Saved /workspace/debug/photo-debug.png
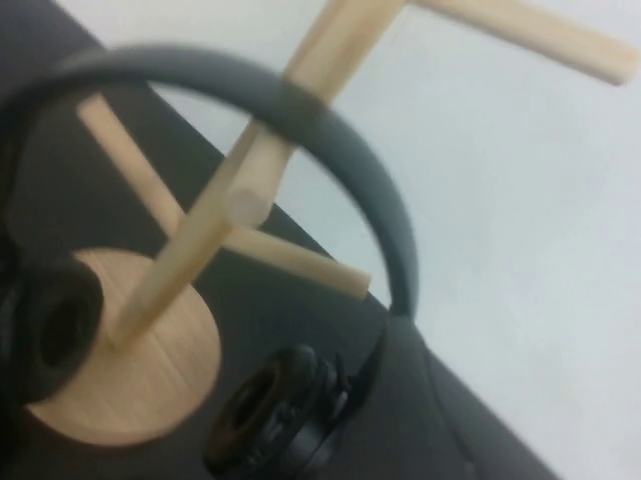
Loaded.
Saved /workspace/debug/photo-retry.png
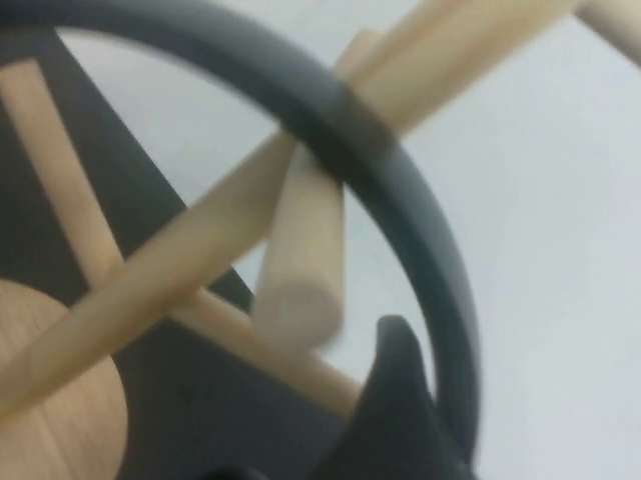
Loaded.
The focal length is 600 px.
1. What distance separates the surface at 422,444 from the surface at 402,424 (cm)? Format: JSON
{"estimate_cm": 0.5}
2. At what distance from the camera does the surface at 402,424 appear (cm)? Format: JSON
{"estimate_cm": 7.3}
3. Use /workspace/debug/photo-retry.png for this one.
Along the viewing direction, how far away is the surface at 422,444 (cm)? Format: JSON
{"estimate_cm": 6.8}
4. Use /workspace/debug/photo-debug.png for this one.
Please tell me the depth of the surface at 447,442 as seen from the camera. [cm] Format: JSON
{"estimate_cm": 6.8}
